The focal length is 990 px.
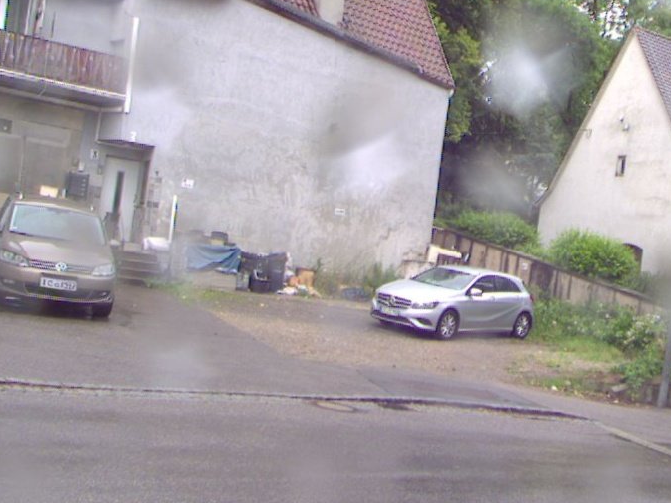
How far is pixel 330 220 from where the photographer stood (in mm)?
27448

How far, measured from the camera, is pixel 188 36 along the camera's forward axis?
1010 inches

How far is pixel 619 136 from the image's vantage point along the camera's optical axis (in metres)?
33.7

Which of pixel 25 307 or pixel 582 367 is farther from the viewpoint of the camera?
pixel 582 367

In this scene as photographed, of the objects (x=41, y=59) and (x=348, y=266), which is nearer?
(x=41, y=59)

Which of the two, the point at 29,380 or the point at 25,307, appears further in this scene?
the point at 25,307

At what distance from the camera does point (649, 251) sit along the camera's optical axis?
3182 cm

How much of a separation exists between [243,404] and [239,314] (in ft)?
29.8

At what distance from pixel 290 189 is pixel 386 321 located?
7708 millimetres

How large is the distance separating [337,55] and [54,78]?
7479 millimetres

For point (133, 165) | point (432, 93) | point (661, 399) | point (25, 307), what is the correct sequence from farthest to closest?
point (432, 93), point (133, 165), point (661, 399), point (25, 307)

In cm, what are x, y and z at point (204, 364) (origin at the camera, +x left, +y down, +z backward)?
(165, 140, -1290)

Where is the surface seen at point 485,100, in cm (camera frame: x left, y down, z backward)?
(-804, -766, -5163)

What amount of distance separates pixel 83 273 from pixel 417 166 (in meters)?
14.6

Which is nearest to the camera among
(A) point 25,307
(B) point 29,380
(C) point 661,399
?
(B) point 29,380

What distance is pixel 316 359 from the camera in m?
15.7

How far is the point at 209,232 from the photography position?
26150mm

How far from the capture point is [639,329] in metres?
19.8

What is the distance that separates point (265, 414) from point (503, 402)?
17.8ft

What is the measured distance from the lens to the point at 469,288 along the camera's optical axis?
20492mm

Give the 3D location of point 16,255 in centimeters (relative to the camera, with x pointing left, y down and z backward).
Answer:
(470, 7, -1524)

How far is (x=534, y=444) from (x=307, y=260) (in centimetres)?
1661

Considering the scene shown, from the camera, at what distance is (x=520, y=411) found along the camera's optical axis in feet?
45.7
